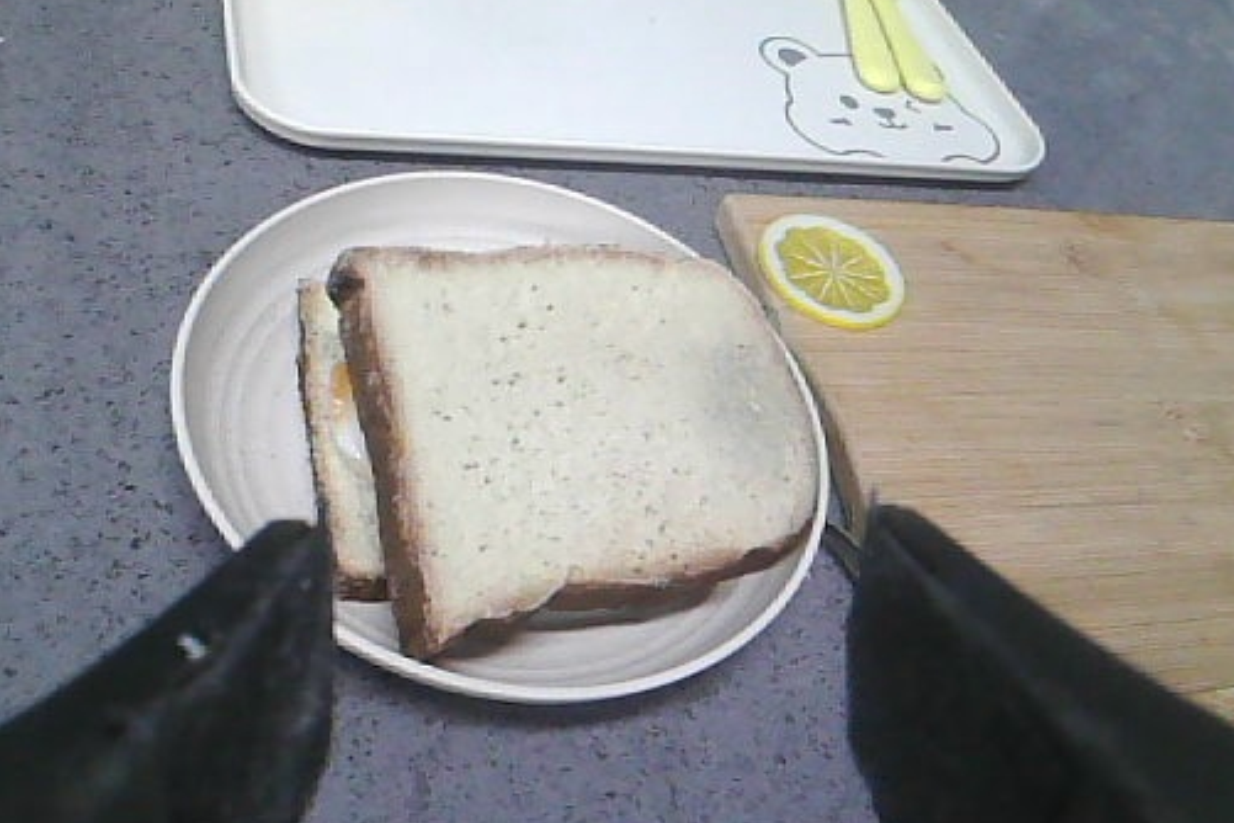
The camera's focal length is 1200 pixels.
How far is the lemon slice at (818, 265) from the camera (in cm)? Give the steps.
Physical size: about 5.7 cm
Endpoints: (761, 237), (900, 306)
Apparent size = sqrt((900 - 761)^2 + (306 - 237)^2) = 155 px
Depth = focal length * physical size / apparent size = 1200 * 5.7 / 155 = 44.1 cm
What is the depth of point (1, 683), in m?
0.286
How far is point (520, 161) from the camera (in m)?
0.478
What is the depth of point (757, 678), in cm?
34.2
